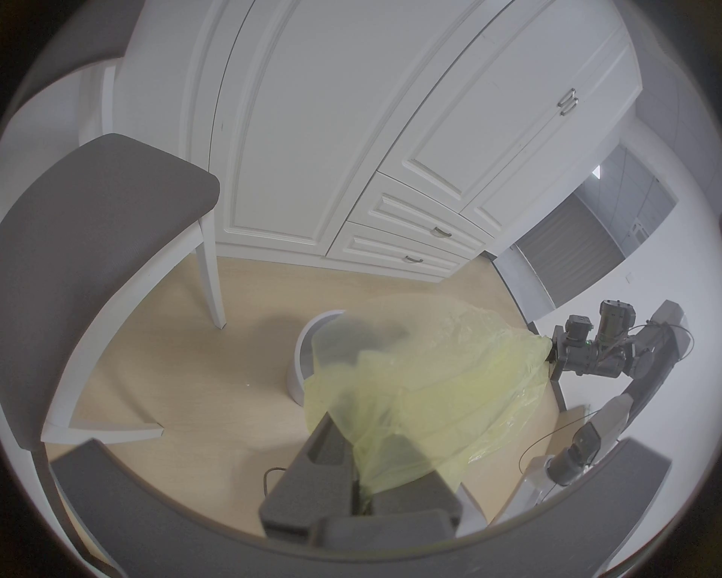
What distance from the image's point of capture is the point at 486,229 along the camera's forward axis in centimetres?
79.0

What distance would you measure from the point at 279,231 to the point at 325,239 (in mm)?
152

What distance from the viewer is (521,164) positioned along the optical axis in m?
0.493

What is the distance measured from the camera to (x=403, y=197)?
22.01 inches

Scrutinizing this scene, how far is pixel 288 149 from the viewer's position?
36.4 centimetres

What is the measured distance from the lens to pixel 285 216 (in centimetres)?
52.7

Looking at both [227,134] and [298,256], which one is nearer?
[227,134]

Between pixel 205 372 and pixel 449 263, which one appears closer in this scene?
pixel 205 372

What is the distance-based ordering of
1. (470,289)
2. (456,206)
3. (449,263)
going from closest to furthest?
(456,206) → (449,263) → (470,289)

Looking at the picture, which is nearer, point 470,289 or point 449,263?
point 449,263

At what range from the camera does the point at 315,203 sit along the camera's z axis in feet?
1.691

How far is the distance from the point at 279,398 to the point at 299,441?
0.128 meters

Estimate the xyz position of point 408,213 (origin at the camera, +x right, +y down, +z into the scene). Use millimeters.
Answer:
(162, -256, 623)

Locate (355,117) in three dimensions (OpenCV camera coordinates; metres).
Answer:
(-0.013, -0.372, 0.335)

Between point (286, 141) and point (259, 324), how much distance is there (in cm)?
49.5

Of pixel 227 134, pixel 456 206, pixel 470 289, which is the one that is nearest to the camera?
pixel 227 134

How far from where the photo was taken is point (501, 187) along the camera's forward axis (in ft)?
1.916

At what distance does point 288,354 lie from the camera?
1.785ft

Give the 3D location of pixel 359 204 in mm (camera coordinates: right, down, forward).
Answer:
(-5, -252, 552)

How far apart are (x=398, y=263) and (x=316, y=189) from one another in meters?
0.518

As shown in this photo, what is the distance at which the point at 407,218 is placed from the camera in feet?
2.099

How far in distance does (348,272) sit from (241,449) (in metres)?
0.733

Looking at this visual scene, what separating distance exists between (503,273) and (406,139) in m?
2.686
